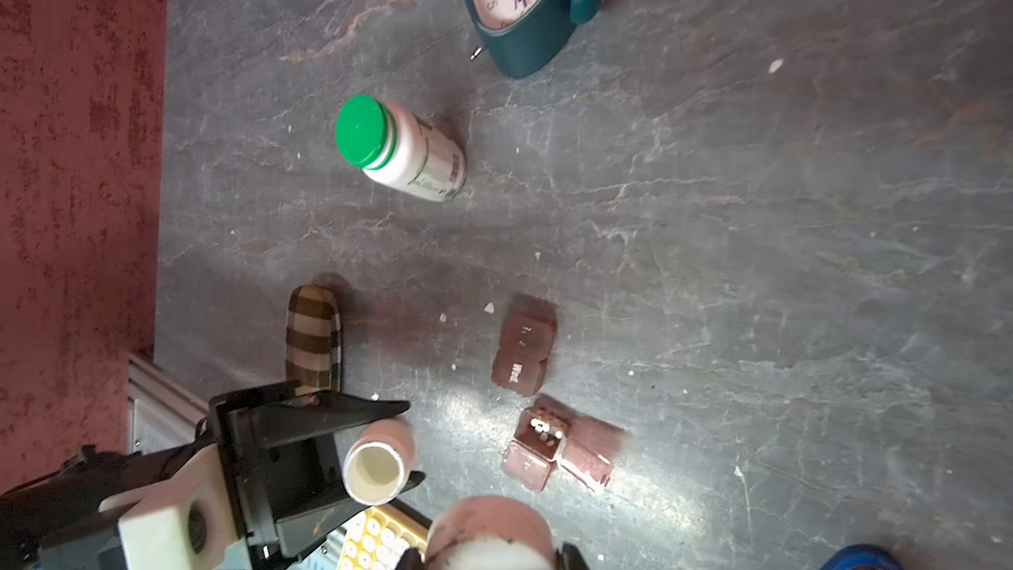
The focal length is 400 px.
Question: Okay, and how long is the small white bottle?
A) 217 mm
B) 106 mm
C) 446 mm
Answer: B

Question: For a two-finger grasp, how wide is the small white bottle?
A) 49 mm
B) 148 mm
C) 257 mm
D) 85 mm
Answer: A

